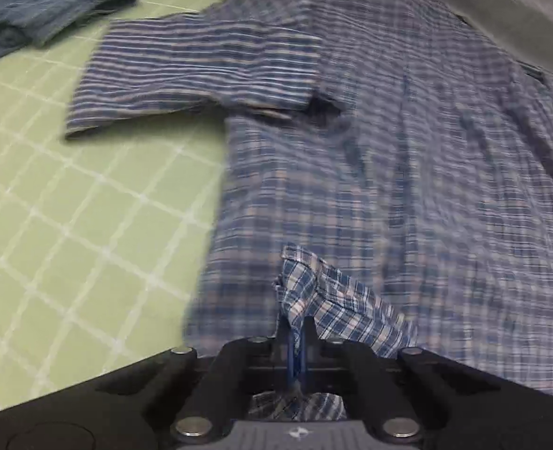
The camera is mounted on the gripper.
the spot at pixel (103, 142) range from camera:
24.9 centimeters
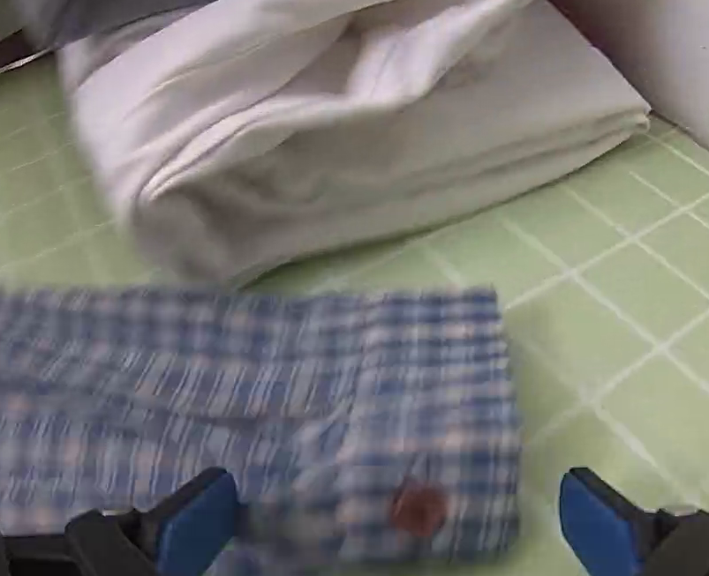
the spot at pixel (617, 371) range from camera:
22.5 centimeters
